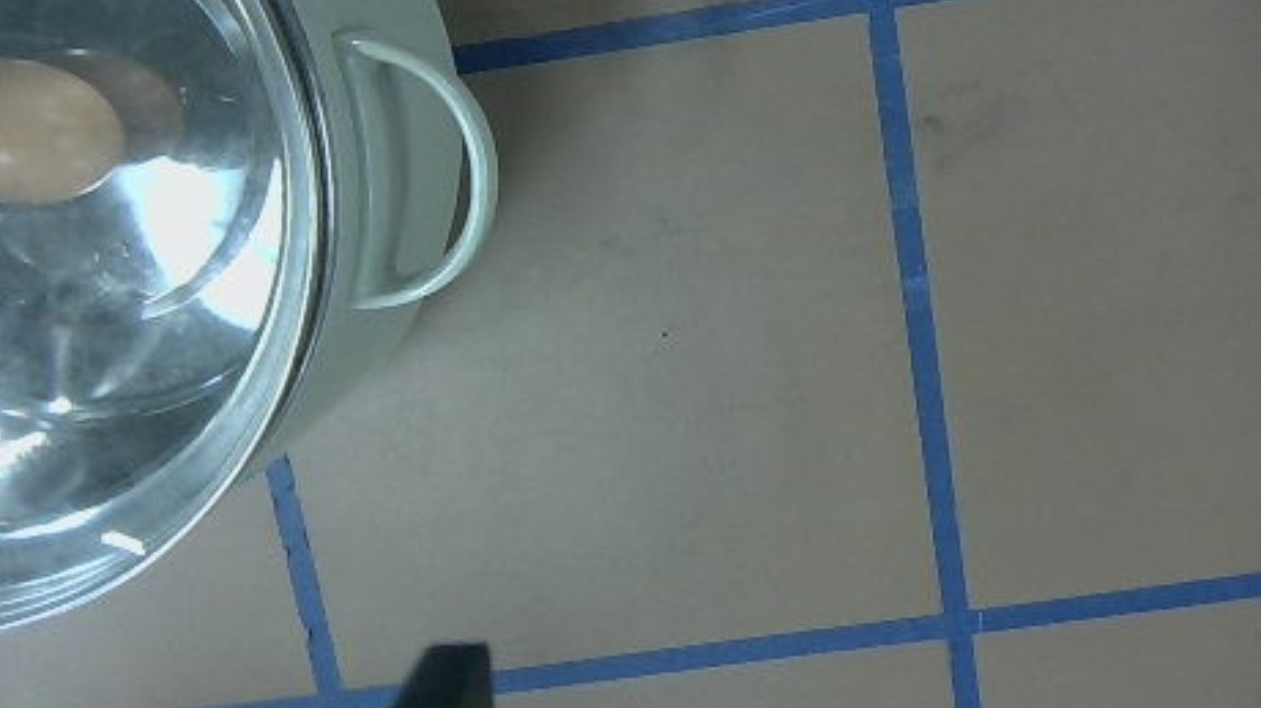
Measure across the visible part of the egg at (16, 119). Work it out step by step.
True size ≈ 4.3 cm
Edges: (16, 61), (16, 203)
Size in pixels = 203 - 61 = 142 px
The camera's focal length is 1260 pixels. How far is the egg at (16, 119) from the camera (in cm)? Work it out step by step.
Distance from the camera = focal length · true size / size in pixels = 1260 · 4.3 / 142 = 38.2 cm
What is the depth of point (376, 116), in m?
0.330
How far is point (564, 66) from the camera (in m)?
0.438
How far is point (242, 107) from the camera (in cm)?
39.8
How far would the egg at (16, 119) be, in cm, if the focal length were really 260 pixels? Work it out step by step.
Distance from the camera = focal length · true size / size in pixels = 260 · 4.3 / 142 = 7.9 cm
